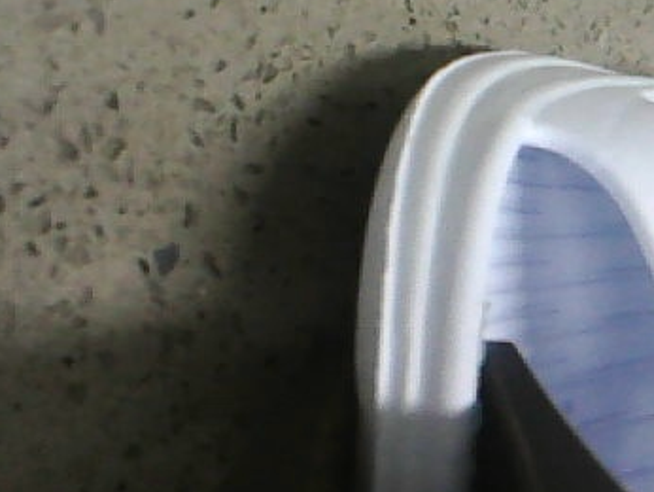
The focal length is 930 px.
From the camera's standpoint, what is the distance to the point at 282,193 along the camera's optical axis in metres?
0.138

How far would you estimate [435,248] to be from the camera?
10.2 centimetres

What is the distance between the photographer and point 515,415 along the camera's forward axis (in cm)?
9.4

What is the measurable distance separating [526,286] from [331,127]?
3.9cm

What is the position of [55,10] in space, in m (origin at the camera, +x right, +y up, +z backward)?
(-0.033, 0.029, -0.116)

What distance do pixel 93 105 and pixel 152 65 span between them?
0.033ft

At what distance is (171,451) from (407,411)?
0.041 meters

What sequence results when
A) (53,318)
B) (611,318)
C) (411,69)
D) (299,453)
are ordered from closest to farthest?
(299,453) → (53,318) → (611,318) → (411,69)

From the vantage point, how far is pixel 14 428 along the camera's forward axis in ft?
0.366

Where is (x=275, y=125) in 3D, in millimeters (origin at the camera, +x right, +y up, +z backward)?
(-8, 18, -137)

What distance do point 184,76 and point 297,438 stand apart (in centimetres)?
5.8

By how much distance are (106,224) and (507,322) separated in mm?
59

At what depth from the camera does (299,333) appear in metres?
0.139

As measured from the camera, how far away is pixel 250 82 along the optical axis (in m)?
0.135

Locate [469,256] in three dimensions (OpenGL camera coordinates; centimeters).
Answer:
(1.5, -0.1, -10.0)

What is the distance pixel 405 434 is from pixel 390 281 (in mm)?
16

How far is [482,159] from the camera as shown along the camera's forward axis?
0.358 feet

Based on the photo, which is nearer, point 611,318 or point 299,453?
point 299,453

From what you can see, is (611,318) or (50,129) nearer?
(50,129)

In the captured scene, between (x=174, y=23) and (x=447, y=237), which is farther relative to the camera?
(x=174, y=23)

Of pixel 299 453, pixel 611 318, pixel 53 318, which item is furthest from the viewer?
pixel 611 318

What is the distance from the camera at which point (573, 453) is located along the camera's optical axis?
0.288 feet

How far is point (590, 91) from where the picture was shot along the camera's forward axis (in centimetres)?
13.0
